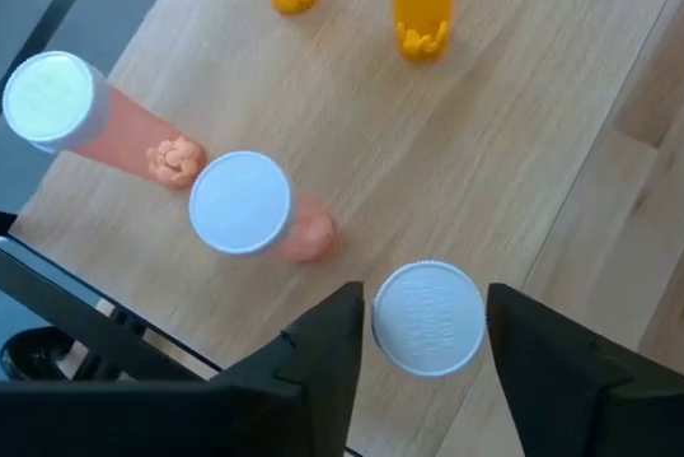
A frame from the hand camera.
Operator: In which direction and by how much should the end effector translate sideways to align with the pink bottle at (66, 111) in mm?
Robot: left by 98 mm
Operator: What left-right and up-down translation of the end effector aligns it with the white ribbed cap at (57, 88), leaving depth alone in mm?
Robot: left by 102 mm and up by 54 mm
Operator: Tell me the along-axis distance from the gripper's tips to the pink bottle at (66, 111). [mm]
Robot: 17 mm
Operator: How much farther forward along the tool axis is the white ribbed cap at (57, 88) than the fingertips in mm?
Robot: 20 mm
